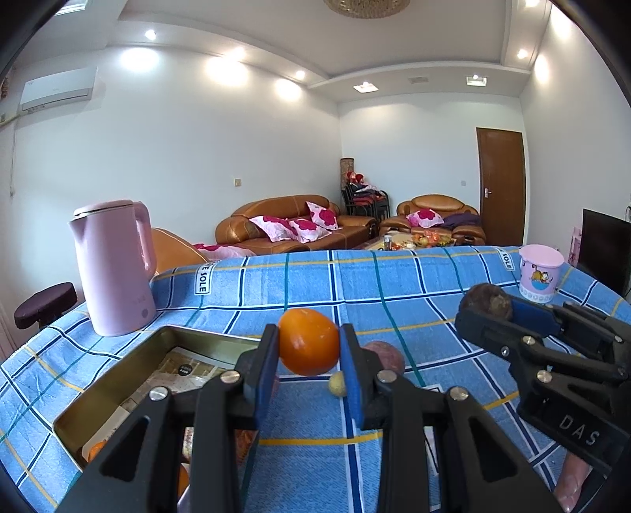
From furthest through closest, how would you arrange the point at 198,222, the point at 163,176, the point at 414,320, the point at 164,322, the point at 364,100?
the point at 364,100 > the point at 198,222 > the point at 163,176 > the point at 164,322 > the point at 414,320

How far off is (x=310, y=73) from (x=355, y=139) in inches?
64.33

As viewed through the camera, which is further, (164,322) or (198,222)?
(198,222)

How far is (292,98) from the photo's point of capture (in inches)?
120.21

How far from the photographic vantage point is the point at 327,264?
417 millimetres

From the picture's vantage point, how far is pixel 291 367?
0.113 meters

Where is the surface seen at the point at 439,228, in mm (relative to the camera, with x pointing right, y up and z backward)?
(1767, 558, -2879)

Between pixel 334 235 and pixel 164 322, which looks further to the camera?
pixel 334 235

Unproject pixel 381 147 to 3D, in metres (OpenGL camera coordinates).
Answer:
(1.321, 2.238, -3.861)

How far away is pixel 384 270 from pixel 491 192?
13.508 feet

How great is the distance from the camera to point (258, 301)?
39.1 centimetres

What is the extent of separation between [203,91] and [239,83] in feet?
1.872

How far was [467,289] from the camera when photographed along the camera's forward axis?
37.3 cm

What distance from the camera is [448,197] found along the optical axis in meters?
3.272

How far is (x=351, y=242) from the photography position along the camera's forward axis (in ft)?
9.439

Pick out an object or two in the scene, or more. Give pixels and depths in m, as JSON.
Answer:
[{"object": "blue plaid tablecloth", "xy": [394, 284], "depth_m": 0.391}, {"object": "open gold-lined metal tin", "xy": [118, 379], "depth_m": 0.171}, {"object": "round orange fruit", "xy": [308, 341], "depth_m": 0.111}, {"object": "purplish round fruit", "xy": [389, 355], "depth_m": 0.195}]

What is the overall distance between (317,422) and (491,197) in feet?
14.386

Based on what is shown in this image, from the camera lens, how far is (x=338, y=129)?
4142 millimetres
